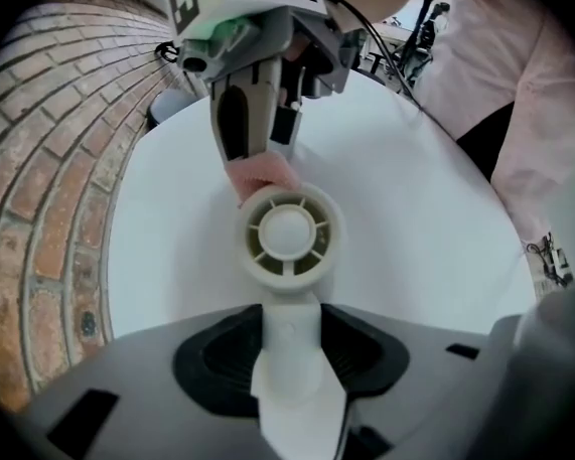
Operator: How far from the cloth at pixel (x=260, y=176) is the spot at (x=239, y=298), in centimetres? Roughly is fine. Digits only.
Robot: 10
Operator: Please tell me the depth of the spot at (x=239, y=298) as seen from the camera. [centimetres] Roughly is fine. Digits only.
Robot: 12
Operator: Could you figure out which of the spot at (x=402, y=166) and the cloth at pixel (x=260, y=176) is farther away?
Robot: spot at (x=402, y=166)
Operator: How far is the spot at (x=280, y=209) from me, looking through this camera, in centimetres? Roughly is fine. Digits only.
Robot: 9
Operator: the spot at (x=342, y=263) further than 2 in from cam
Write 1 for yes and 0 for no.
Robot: 1
